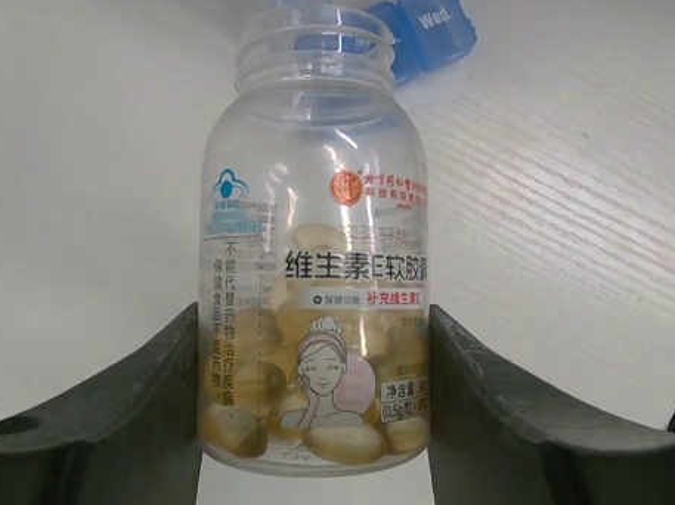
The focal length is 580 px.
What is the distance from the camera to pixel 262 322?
0.107 meters

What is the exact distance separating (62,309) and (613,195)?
0.929ft

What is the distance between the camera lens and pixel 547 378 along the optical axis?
281mm

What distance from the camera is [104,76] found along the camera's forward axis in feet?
0.990

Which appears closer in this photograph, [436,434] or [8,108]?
[436,434]

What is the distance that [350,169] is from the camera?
0.362 ft

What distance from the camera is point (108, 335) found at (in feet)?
0.943

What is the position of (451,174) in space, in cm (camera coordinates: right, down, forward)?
(5.7, -3.9, 29.1)

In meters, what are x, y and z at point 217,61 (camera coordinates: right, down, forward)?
(-0.063, -0.100, 0.301)

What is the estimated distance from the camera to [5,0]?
0.308 m

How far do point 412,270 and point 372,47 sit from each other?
4.8 centimetres

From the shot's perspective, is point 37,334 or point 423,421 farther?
point 37,334

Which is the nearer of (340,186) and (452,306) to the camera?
(340,186)

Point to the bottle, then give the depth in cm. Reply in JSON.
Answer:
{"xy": [316, 186], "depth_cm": 10.9}

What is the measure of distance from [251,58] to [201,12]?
208 mm

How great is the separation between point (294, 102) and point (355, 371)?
2.12 inches

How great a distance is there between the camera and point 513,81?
295 millimetres

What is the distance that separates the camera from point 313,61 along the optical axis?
117mm
